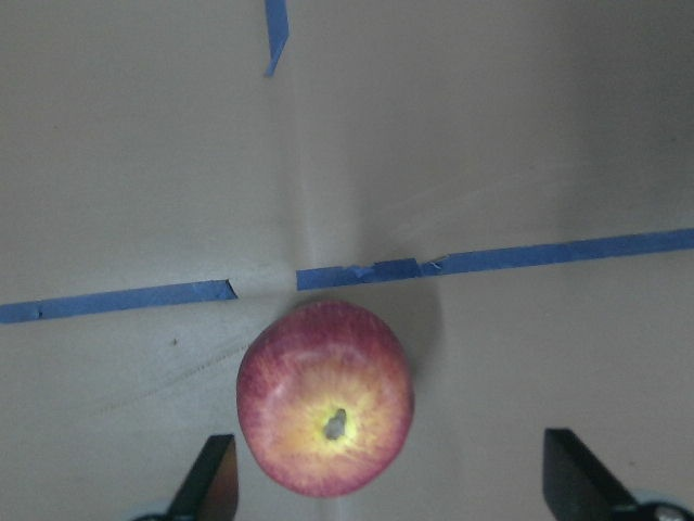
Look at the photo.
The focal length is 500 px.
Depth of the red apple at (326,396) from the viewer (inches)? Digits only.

7.5

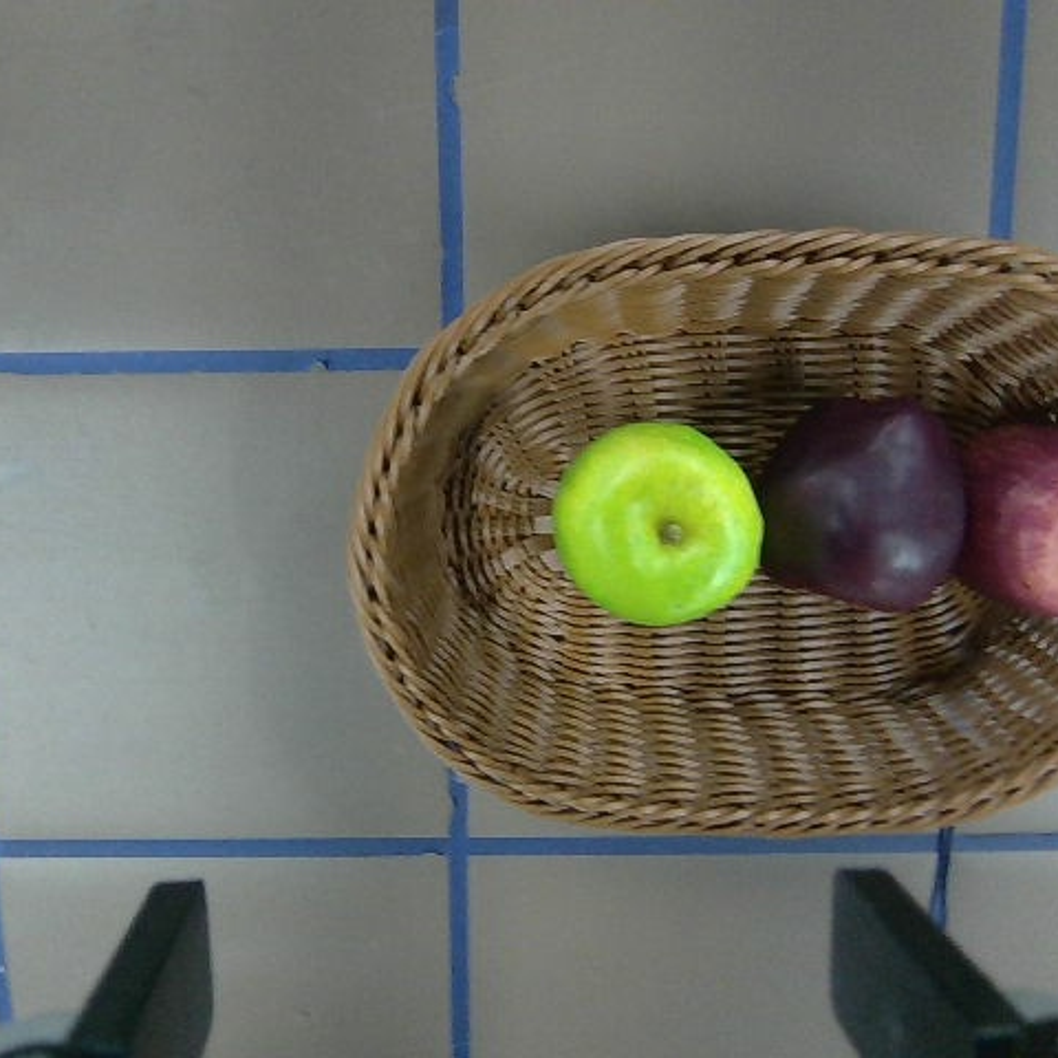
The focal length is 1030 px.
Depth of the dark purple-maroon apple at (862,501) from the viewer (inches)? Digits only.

15.2

